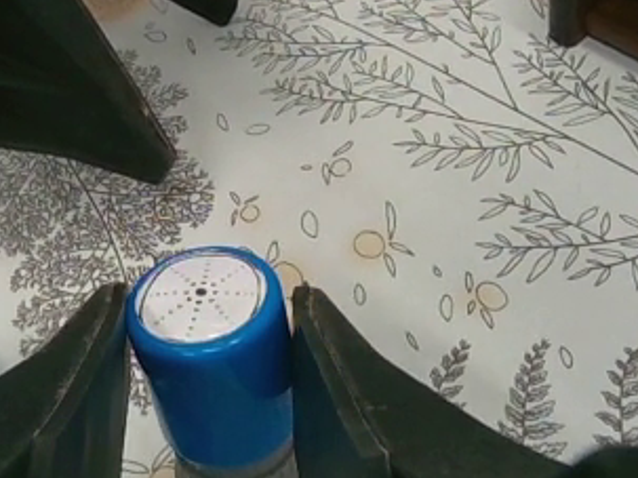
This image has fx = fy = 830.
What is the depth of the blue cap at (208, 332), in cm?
14.6
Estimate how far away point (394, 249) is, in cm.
21.5
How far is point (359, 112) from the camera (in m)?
0.242
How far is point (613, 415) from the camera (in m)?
0.178
